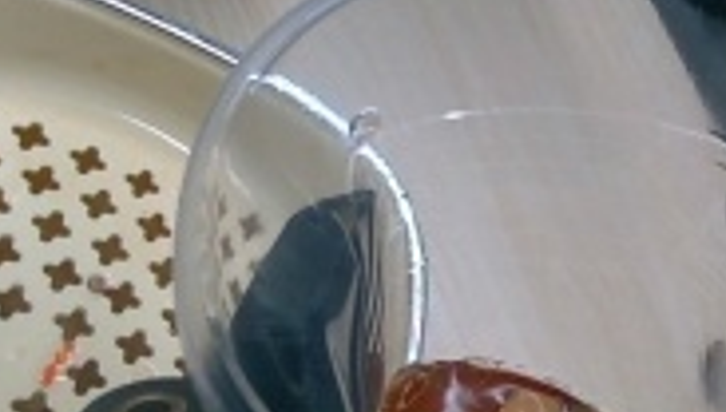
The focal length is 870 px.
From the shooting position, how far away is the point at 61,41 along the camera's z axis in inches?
7.78

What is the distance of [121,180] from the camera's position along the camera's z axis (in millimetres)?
204

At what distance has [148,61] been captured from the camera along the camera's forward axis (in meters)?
0.20

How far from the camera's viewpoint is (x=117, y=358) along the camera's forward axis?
185 millimetres

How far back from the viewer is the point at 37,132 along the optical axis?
0.20 m

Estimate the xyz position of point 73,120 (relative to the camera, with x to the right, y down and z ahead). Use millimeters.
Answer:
(-64, -19, 205)

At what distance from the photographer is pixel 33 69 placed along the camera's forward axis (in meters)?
0.20

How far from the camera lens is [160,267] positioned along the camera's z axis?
19.8 centimetres

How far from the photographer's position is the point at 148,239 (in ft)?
0.67

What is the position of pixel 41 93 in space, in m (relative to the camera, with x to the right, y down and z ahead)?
(-0.070, -0.025, 0.203)

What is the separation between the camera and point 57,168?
0.20 metres

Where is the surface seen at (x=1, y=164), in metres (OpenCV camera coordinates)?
(-0.075, -0.009, 0.195)
